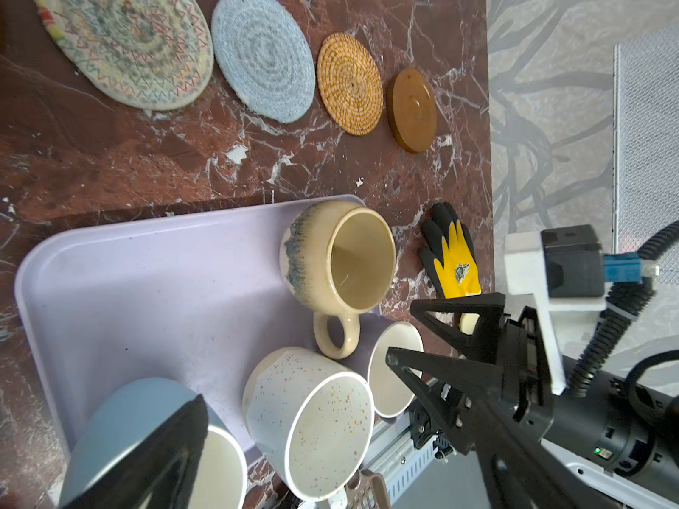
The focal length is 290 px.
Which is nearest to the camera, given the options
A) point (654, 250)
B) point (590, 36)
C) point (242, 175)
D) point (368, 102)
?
point (654, 250)

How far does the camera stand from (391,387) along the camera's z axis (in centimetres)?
31.4

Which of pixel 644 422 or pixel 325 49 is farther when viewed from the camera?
pixel 325 49

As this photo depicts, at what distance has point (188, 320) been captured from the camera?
0.24 m

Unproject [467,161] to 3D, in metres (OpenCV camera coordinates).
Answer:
(0.245, -0.167, 0.549)

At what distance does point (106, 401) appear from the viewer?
189 millimetres

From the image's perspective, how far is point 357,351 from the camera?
0.27m

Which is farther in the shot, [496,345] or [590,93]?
[590,93]

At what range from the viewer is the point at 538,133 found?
61.2 centimetres

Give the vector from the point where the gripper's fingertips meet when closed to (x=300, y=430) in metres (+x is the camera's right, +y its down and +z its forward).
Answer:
(-0.038, 0.115, 0.194)

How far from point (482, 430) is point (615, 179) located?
0.55 meters

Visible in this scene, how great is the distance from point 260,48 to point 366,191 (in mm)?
185

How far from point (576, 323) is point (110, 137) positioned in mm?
328

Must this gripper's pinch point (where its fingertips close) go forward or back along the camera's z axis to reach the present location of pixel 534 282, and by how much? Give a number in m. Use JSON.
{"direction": "forward", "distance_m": 0.070}

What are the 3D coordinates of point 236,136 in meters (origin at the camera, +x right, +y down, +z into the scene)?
(-0.095, -0.102, 0.263)

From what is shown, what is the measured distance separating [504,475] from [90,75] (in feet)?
0.97

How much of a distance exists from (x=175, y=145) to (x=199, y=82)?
53mm

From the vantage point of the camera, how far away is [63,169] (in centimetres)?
19.0

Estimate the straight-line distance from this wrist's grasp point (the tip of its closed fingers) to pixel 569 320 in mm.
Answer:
157

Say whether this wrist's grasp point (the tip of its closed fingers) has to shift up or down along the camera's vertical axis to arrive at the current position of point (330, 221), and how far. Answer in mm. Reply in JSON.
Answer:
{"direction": "up", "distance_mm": 75}

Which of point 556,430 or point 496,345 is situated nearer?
point 556,430

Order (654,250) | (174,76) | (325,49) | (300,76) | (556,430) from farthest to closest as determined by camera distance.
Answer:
1. (325,49)
2. (300,76)
3. (174,76)
4. (556,430)
5. (654,250)

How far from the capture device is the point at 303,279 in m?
0.24

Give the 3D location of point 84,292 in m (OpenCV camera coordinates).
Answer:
(-0.175, 0.024, 0.196)

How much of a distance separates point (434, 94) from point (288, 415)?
1.584 feet

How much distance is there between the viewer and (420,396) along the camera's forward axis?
217 millimetres

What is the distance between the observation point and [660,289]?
0.51m
